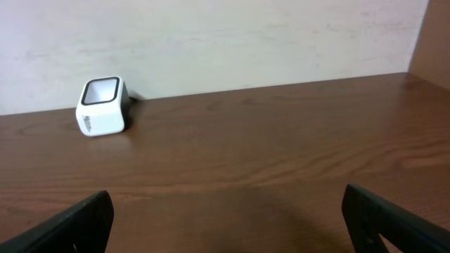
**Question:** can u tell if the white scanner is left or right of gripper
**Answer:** Left, that's it.

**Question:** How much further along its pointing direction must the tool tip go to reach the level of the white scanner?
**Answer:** Roughly 34.4cm ahead of the tips.

